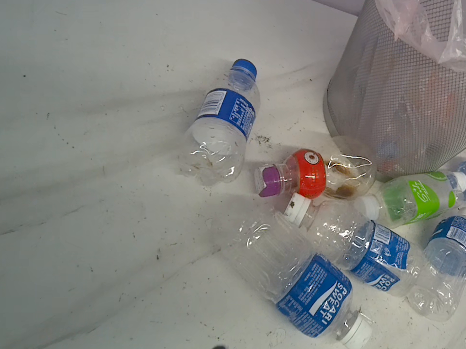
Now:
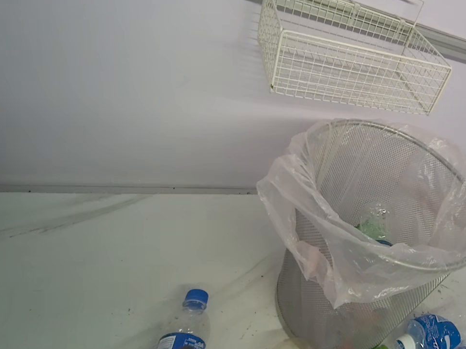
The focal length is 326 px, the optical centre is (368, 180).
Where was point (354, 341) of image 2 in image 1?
[413, 154]
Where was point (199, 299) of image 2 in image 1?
[248, 70]
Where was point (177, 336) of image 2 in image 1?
[227, 93]
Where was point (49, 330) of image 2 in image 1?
[79, 58]
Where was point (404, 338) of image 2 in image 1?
[457, 173]
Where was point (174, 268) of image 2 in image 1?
[216, 40]
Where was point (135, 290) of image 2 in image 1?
[173, 48]
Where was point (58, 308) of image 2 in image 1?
[87, 39]
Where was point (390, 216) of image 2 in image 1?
hidden
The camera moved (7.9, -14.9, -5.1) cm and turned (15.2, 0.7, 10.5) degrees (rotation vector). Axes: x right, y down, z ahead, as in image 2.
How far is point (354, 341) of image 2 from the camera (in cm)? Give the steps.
Match in image 1: (413, 154)
Lens distortion: small, but non-square pixels can throw off triangulation
Estimated depth ~ 47.6 cm
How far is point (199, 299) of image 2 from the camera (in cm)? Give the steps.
Match in image 1: (248, 70)
Lens distortion: small, but non-square pixels can throw off triangulation
Estimated depth ~ 47.0 cm
